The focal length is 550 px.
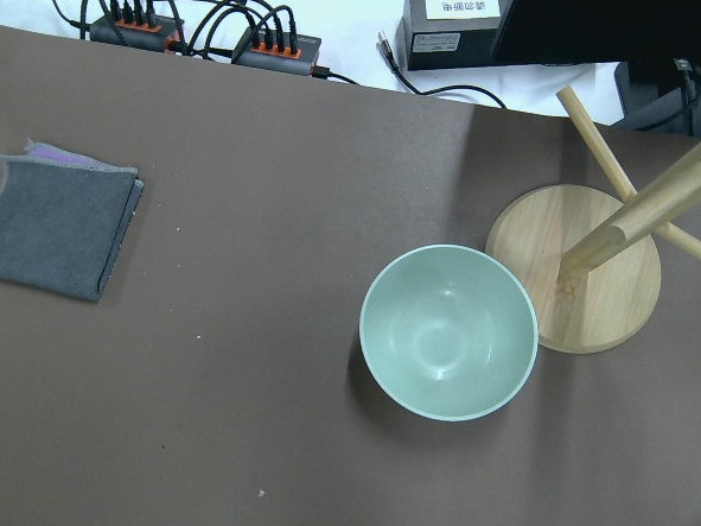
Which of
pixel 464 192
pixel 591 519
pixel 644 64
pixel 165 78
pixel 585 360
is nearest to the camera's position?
pixel 591 519

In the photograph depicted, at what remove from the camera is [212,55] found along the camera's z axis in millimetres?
643

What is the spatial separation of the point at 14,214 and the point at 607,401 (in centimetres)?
54.3

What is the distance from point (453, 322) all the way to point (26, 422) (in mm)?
366

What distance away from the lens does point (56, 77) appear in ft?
1.800

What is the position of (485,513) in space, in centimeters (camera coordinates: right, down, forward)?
(10.6, 19.7, 43.0)

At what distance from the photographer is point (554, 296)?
1.529ft

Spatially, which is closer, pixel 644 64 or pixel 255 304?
pixel 255 304

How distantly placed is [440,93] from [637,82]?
232mm

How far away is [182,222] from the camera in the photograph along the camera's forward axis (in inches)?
19.81

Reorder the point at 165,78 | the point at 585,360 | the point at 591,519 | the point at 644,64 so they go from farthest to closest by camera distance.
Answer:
the point at 644,64
the point at 165,78
the point at 585,360
the point at 591,519

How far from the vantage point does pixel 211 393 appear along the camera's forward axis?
46.0 cm

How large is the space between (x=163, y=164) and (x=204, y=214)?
0.067 metres

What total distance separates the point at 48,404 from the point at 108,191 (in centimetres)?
19.1

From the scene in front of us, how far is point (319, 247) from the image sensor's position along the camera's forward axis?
0.494 m

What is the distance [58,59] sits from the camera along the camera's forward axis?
0.554m

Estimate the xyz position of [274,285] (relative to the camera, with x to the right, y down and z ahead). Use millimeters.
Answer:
(-67, 20, 485)

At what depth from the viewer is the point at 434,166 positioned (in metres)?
0.513

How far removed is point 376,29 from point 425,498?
21.01 inches

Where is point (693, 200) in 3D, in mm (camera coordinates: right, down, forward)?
(187, -34, 298)

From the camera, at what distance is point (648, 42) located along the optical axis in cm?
50.3

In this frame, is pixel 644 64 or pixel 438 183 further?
pixel 644 64
